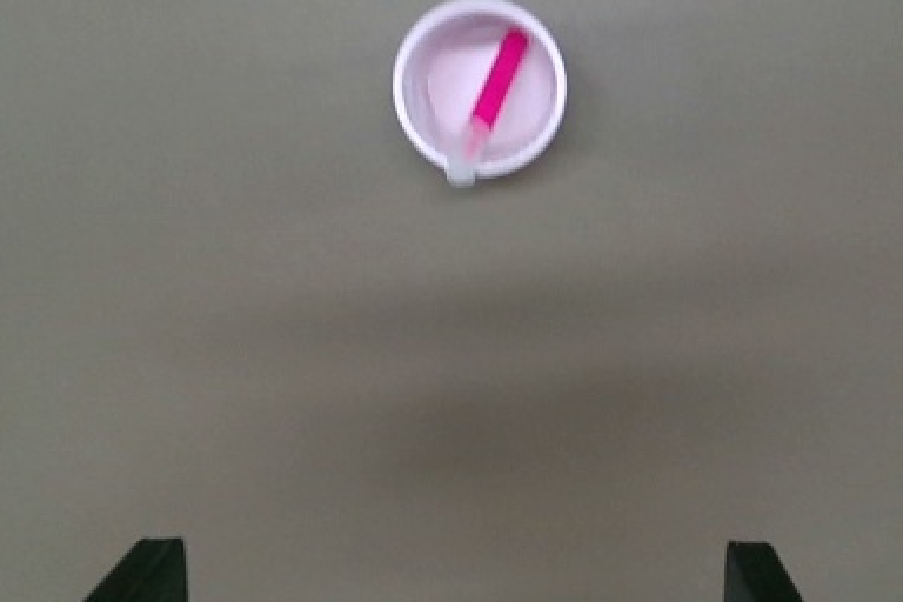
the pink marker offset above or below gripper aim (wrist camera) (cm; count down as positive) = -12.6
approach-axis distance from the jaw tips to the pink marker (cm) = 35.7
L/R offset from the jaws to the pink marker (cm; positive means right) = 0.8
